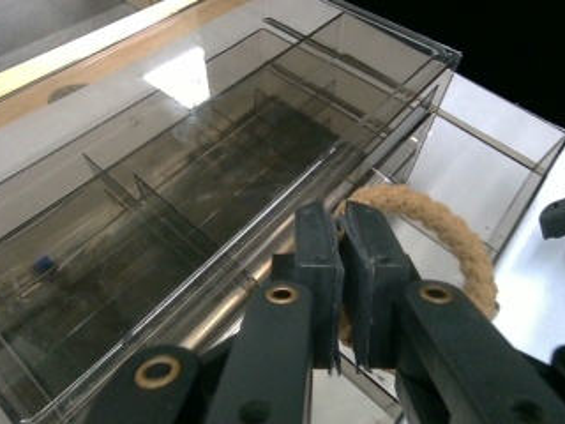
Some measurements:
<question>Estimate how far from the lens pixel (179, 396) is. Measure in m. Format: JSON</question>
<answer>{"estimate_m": 0.054}</answer>
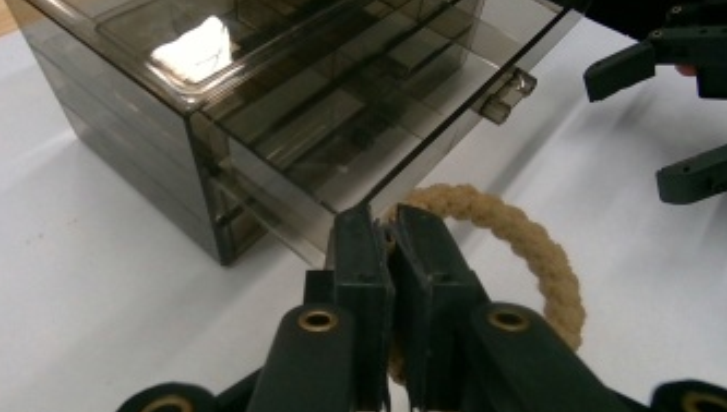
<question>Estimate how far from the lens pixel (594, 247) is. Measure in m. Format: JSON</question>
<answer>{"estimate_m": 0.275}</answer>
